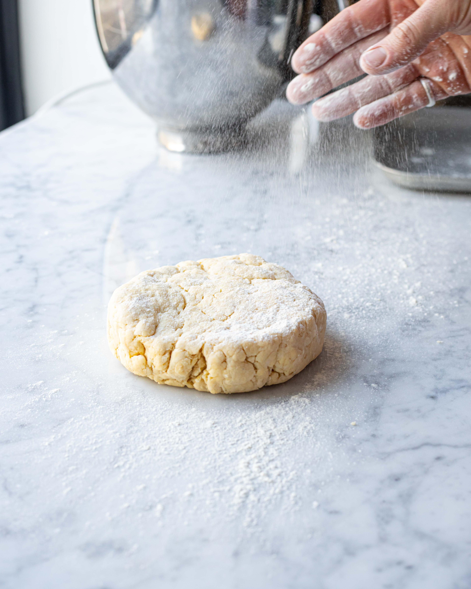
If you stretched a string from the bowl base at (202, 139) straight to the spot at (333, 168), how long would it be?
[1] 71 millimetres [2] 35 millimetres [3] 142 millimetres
[3] 142 millimetres

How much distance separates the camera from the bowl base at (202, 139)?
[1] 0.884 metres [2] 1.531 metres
[1] 0.884 metres

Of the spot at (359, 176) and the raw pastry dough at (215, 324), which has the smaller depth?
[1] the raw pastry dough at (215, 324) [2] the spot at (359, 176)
[1] the raw pastry dough at (215, 324)

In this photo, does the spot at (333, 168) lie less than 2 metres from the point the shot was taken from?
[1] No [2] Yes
[2] Yes

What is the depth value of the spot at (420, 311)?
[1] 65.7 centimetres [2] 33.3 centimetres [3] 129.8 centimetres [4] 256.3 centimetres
[1] 65.7 centimetres

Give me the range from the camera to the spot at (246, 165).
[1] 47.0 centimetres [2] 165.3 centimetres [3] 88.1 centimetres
[3] 88.1 centimetres

